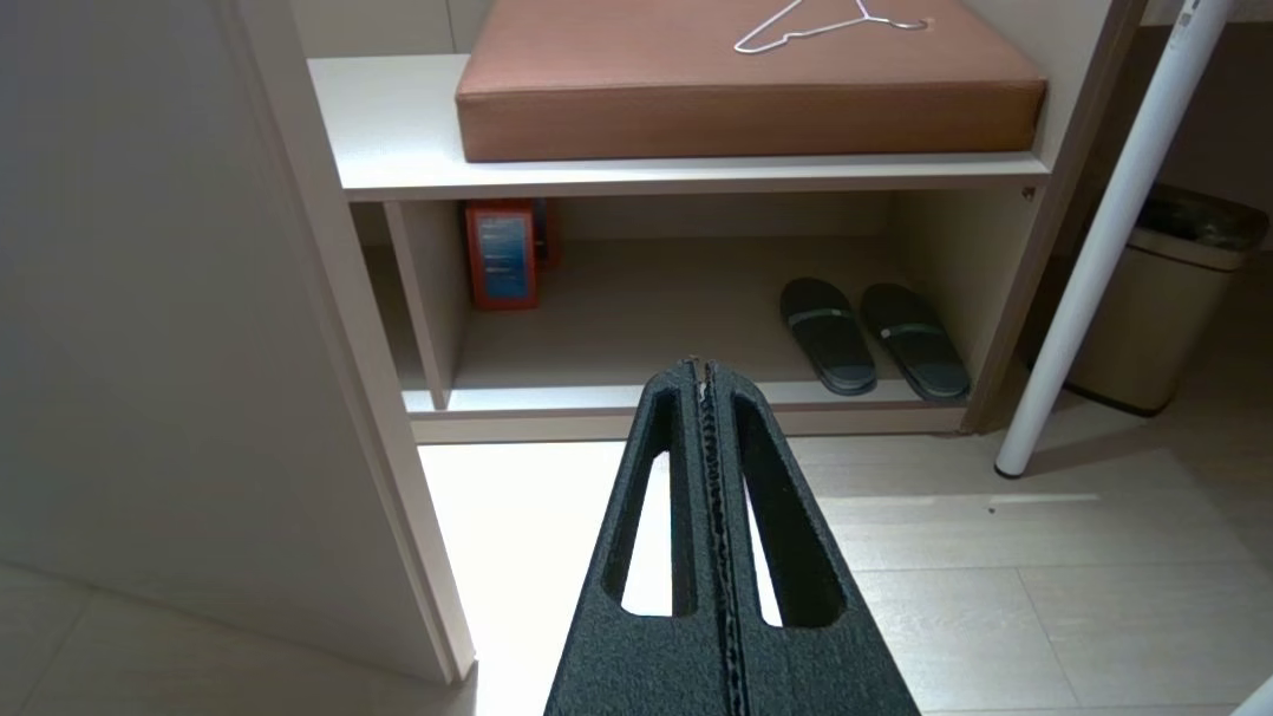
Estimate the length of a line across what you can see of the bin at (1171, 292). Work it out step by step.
True size ≈ 31.3 cm
Endpoints: (1120, 408), (1213, 199)
Size in pixels = √((1213 - 1120)² + (408 - 199)²) = 229 px
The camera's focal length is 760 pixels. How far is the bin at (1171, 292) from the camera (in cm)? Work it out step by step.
Depth = focal length · true size / size in pixels = 760 · 31.3 / 229 = 103.9 cm
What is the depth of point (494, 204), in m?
1.18
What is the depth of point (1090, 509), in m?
1.00
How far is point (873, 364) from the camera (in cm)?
114.6
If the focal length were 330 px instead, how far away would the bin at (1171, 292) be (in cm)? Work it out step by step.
Depth = focal length · true size / size in pixels = 330 · 31.3 / 229 = 45.1 cm
